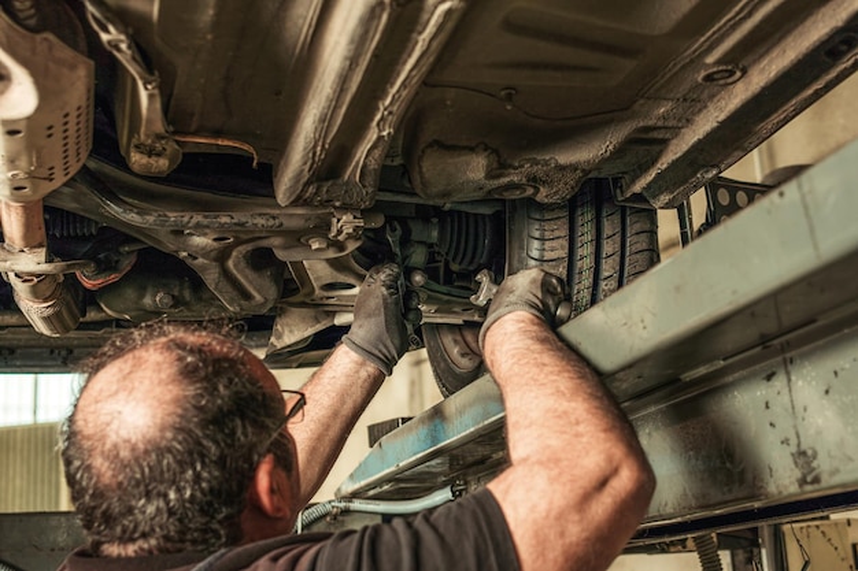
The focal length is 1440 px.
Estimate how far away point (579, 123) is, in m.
1.870
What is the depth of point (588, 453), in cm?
153.3
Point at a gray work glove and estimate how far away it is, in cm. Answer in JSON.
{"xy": [378, 319], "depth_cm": 205.2}
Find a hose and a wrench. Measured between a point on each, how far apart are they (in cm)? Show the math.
Hose: at (374, 507), depth ≈ 251.2 cm
Wrench: at (402, 280), depth ≈ 213.3 cm
Offset in the image plane ≈ 39.8 cm
Depth offset = 251.2 − 213.3 = 37.9 cm
Distance = √(offset in the image plane² + depth offset²) = √(39.8² + 37.9²) = 55.0 cm
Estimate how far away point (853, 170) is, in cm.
129.3
